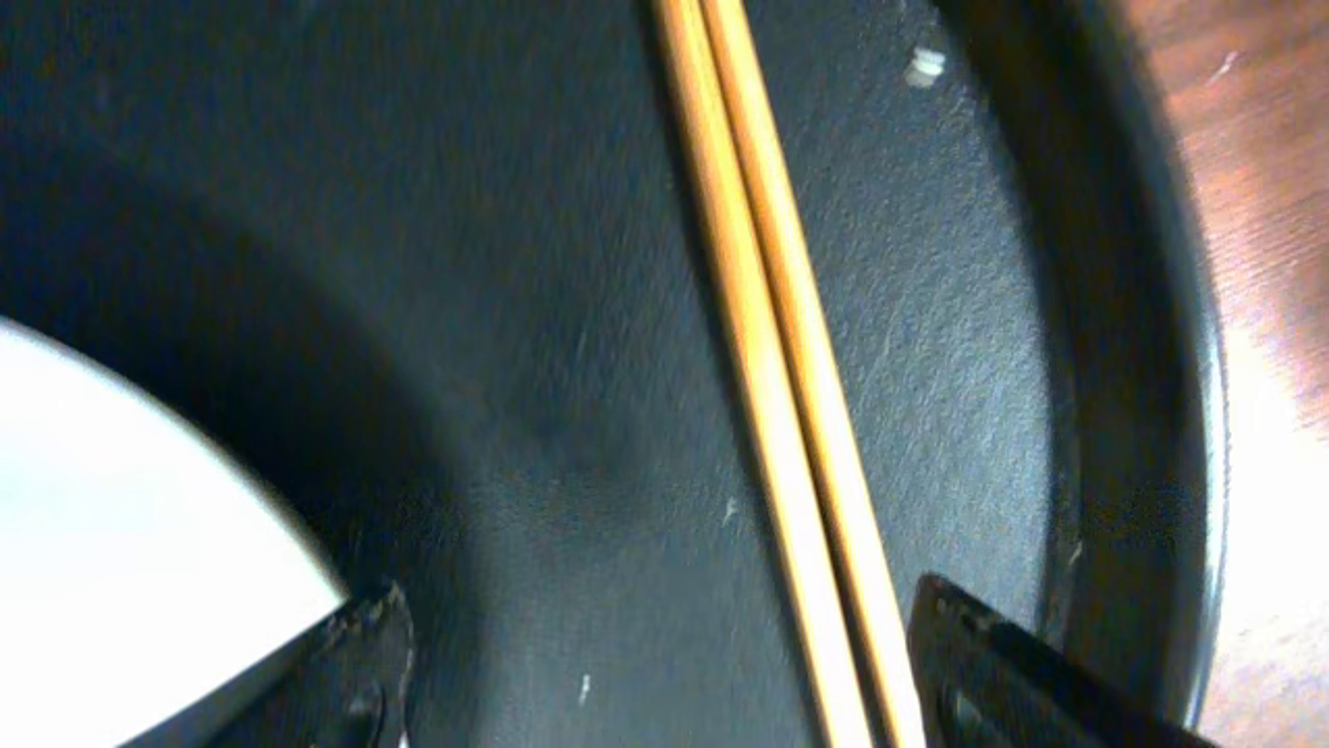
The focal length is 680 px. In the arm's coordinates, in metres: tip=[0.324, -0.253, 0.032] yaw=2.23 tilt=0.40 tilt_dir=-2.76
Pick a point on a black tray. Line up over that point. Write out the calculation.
Black tray: pixel (347, 221)
Going straight down, the gripper lands at: (639, 533)
Offset right in the picture ≈ -0.052 m
Offset up in the picture ≈ 0.058 m
Picture right, in the arm's axes = (cos(yaw), sin(yaw)) = (cos(2.23), sin(2.23)) = (-0.612, 0.790)
Picture up, in the arm's axes = (-sin(yaw), cos(yaw)) = (-0.790, -0.612)
Move = offset right × picture right + offset up × picture up = -0.052 × (-0.612, 0.790) + 0.058 × (-0.790, -0.612) = (-0.014, -0.077) m
New position = tip + move = (0.324, -0.253) + (-0.014, -0.077) = (0.310, -0.330) m
Distance to move = √((-0.014)² + (-0.077)²) = 0.078 m
Lined up before the move (within 0.02 m)? 0.078 ≥ 0.02, so no
